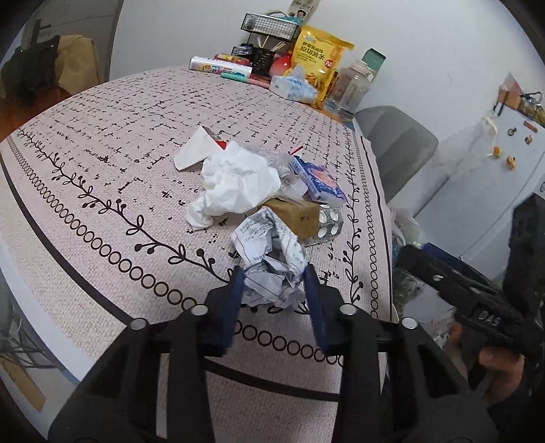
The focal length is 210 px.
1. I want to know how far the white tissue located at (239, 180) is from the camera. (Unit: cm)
About 14.4 centimetres
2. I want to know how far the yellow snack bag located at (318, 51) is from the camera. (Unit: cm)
About 58.0 centimetres
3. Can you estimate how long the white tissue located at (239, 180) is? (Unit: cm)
About 7.8 centimetres
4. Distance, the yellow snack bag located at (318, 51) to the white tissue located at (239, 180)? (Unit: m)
About 0.761 metres
